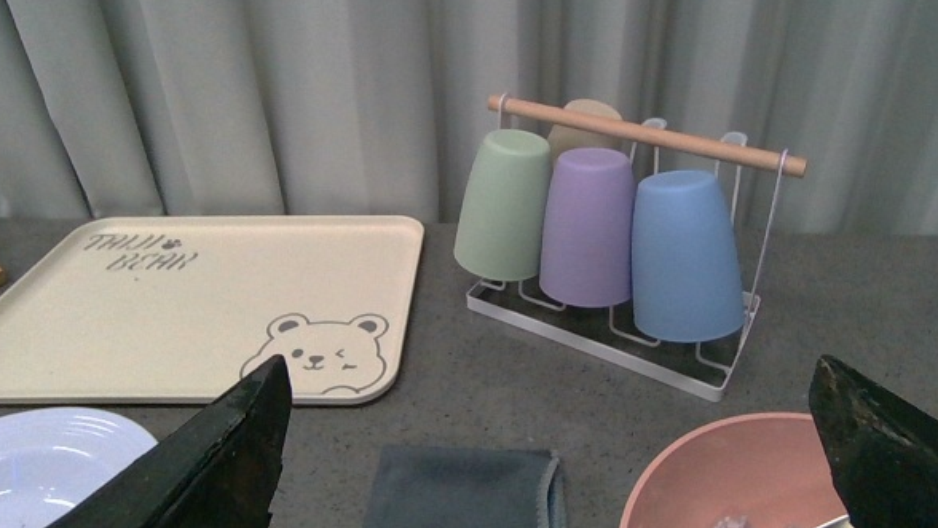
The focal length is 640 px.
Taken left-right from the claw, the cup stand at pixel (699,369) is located 15.8 centimetres to the right.
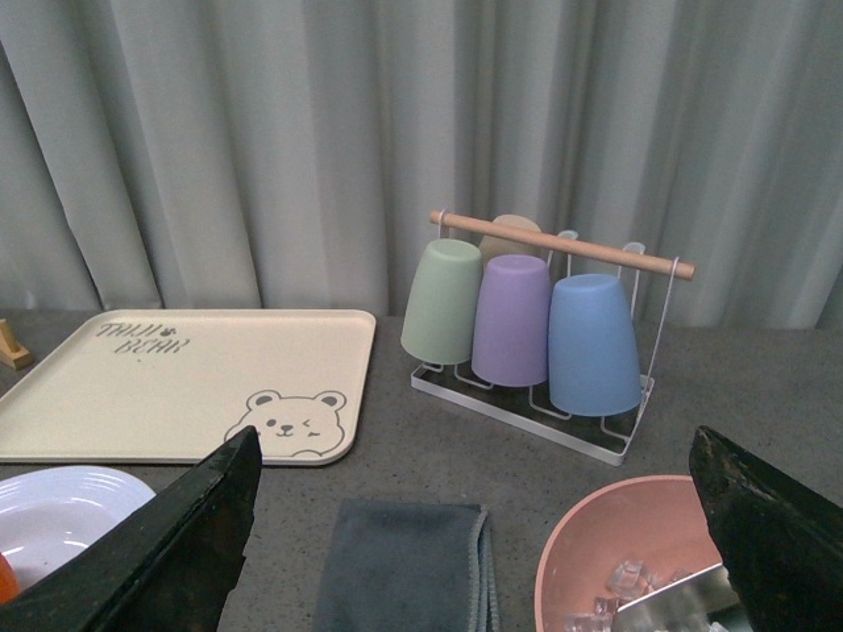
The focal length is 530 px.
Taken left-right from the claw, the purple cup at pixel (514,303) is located 7.0 centimetres to the right.
